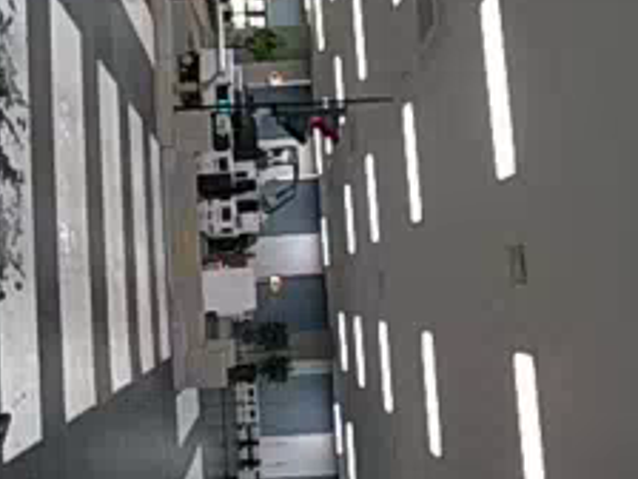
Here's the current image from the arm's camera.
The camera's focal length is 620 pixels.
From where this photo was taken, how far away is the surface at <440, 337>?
About 20.0 feet.

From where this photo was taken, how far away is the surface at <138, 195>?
About 16.5 feet.

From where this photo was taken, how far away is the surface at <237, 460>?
About 39.6 feet.

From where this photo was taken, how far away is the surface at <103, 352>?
About 12.1 feet.

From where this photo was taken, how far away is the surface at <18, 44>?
About 8.5 feet.

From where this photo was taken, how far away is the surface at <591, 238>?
About 11.0 feet.

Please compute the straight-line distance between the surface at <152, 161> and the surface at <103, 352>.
Around 8.8 feet, point to point.

